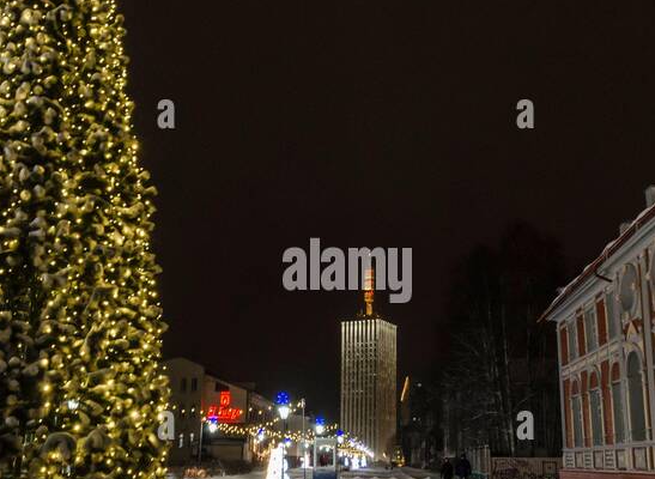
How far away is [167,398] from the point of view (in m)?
6.36

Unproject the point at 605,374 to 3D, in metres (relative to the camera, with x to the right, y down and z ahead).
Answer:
(9.64, 4.75, 22.35)

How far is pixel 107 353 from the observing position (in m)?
6.02

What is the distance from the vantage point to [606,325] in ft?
74.4

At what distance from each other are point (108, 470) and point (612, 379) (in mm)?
20016

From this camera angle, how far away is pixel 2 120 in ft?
20.7

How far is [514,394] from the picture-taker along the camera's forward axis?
3620 cm

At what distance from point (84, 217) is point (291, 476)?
2773cm

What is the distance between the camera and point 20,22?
686 cm

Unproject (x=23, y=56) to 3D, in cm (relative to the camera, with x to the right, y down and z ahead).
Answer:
(-283, -164, 662)

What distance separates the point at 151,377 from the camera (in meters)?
6.29

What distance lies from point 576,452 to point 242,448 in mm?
52000

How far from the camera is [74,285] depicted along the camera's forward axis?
6.00 metres

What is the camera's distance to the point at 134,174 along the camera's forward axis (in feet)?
22.6

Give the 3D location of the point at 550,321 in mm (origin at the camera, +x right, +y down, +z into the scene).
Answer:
(11857, 4526, 34731)
